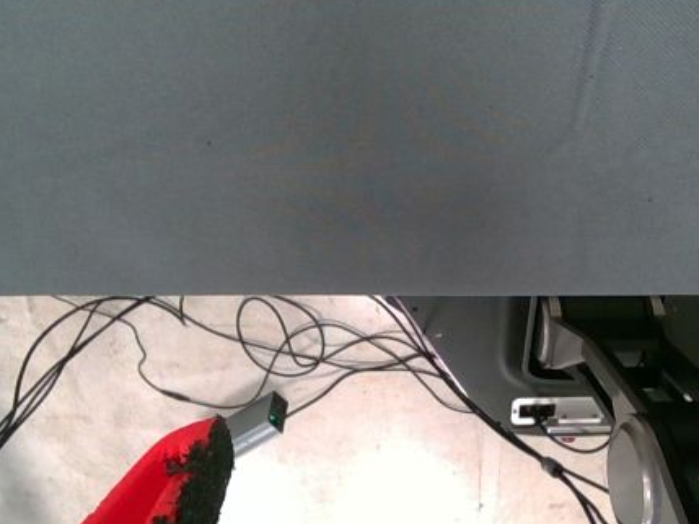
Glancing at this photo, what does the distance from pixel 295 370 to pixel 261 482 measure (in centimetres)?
39.5

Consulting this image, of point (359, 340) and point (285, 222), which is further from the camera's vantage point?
point (359, 340)

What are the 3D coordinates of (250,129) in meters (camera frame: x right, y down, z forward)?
(-0.032, -0.044, 0.217)

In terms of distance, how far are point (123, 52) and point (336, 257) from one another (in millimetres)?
96

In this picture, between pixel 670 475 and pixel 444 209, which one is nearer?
pixel 444 209

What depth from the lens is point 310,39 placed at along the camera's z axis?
202 mm

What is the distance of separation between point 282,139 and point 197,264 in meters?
0.060

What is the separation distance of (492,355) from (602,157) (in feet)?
2.560

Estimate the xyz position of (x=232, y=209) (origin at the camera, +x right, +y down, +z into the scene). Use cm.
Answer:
(-4.1, -1.8, 23.1)

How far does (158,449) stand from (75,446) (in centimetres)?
168.9

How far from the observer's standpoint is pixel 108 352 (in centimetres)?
142.9

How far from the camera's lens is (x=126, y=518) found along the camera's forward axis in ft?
0.240

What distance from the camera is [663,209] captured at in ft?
0.733

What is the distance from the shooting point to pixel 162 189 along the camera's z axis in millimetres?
229

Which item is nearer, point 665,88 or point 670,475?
point 665,88

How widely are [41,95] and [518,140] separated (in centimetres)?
15.6

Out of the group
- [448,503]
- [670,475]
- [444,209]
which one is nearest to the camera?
[444,209]

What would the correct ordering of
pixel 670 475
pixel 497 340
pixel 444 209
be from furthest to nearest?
1. pixel 497 340
2. pixel 670 475
3. pixel 444 209

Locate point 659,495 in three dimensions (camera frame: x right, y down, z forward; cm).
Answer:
(25.0, 18.9, 47.8)

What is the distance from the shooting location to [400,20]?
19.7 centimetres

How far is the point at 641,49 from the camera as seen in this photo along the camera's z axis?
19.7 cm

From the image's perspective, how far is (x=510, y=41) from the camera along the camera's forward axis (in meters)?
0.198

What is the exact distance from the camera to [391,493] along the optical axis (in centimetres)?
162.5
